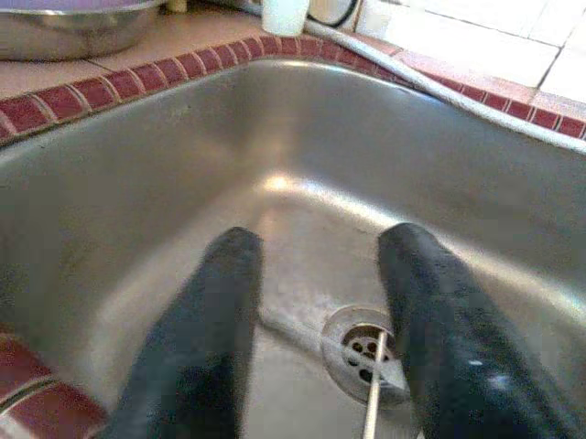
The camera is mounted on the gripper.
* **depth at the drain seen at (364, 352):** 29cm
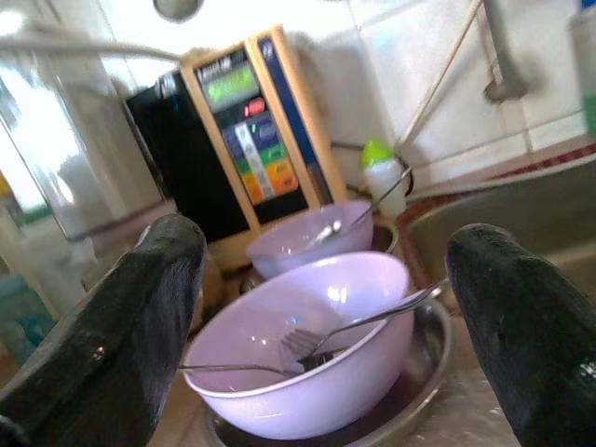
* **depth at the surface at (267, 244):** 44cm
